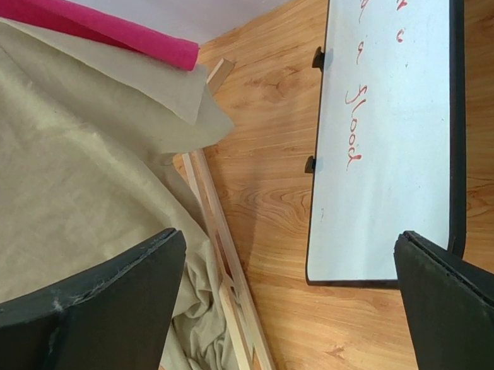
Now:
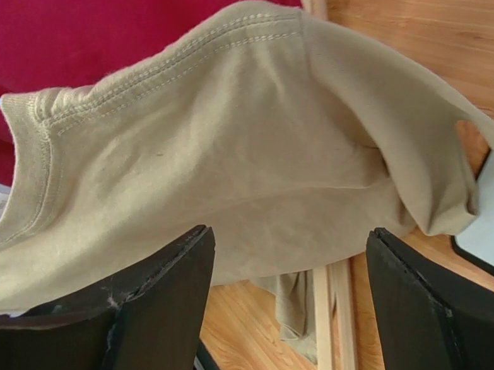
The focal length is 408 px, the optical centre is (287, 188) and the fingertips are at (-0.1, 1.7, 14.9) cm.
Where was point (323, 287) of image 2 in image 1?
[237, 338]
